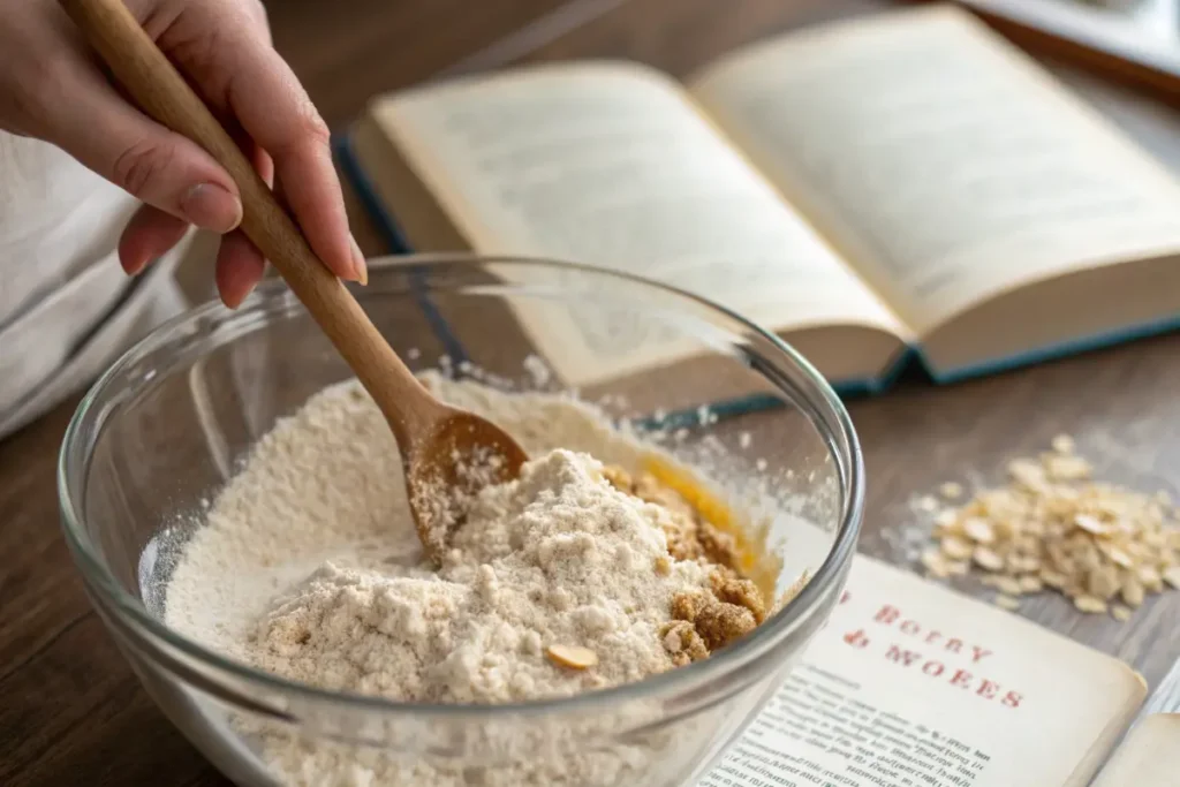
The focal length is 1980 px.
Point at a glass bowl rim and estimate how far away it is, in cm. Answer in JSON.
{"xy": [429, 711], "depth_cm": 55.7}
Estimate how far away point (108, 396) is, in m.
0.69
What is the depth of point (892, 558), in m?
0.79
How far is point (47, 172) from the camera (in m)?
0.77
